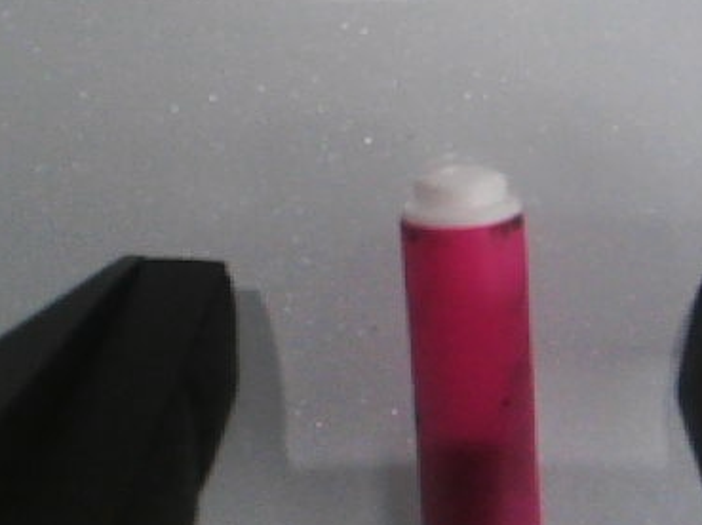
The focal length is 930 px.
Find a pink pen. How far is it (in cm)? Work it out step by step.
Pixel: (461, 227)
Opposite edges: (414, 400), (534, 393)
Span in pixels = sqrt((534 - 414)**2 + (400 - 393)**2) = 120 px
Physical span ~ 1.5 cm
Distance from the camera = focal length * physical span / span in pixels = 930 * 1.5 / 120 = 11.6 cm
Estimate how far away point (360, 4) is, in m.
0.12
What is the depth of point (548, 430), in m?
0.13
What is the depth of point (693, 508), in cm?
12.9
